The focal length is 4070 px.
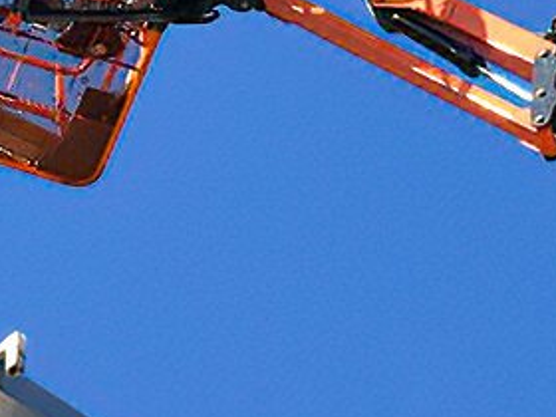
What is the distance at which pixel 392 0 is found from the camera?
98.6 ft

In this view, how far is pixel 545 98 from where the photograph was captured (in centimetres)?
2809

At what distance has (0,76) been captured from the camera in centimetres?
3059

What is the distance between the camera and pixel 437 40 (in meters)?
29.9

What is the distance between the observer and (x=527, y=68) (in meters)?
28.7

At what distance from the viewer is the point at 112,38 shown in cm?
3099

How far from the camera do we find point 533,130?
93.0 ft

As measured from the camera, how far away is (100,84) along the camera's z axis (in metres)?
31.2

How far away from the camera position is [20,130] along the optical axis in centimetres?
3091
